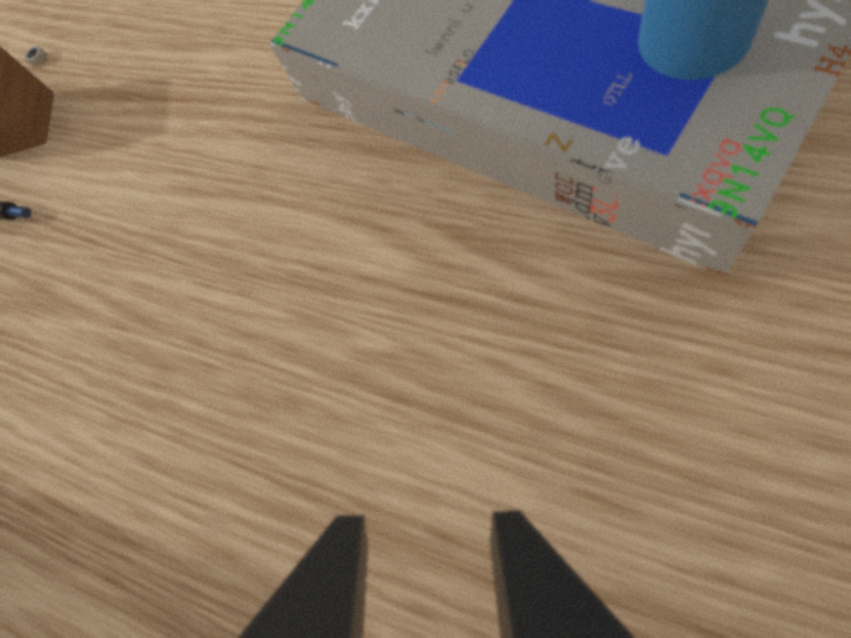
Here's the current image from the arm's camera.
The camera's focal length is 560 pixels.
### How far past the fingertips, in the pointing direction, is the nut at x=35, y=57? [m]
The nut at x=35, y=57: 0.268 m.

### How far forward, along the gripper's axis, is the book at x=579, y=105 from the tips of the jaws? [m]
0.121 m in the pointing direction.

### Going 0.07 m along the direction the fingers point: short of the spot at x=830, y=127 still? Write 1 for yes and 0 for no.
1

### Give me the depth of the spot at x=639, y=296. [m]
Maybe 0.191 m.

